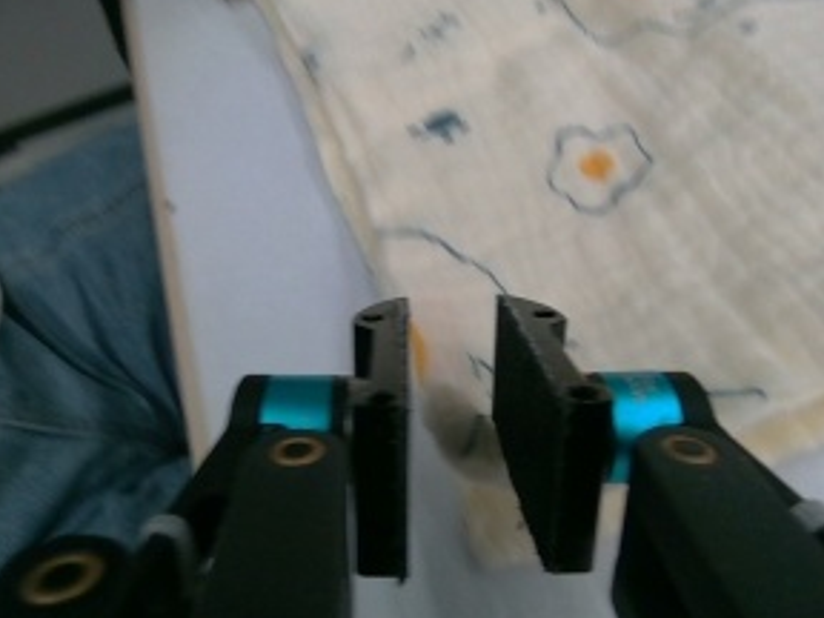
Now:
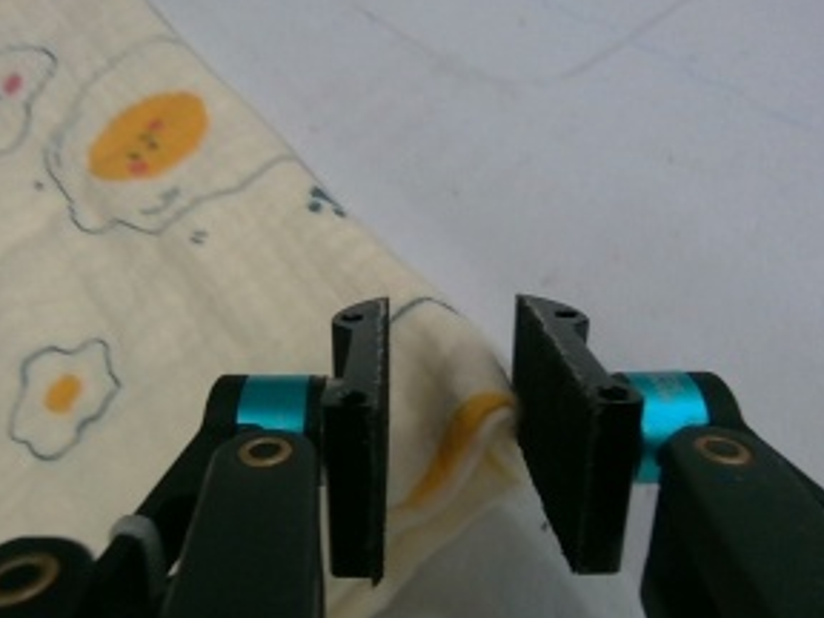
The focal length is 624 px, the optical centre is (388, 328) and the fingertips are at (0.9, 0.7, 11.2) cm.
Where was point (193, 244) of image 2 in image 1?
[740, 35]
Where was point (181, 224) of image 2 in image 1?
[727, 20]
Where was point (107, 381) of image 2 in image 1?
[638, 157]
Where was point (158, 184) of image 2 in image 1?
out of view
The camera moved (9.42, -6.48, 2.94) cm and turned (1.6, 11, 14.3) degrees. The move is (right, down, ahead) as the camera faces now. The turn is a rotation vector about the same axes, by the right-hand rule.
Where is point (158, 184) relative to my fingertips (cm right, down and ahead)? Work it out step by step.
Same point in image 1: out of view, so can't triangulate
Depth ≈ 16.8 cm
Right of the camera = (x − centre x) × depth / focal length = (158 − 388) × 16.8 / 624 = -6.2 cm
Down from the camera = (y − centre y) × depth / focal length = (184 − 328) × 16.8 / 624 = -3.9 cm
From the fingertips = (right, down, depth) − fingertips = (-6.2, -3.9, 16.8) − (0.9, 0.7, 11.2) = (-7.1, -4.6, 5.6) cm
Between the fingers? no
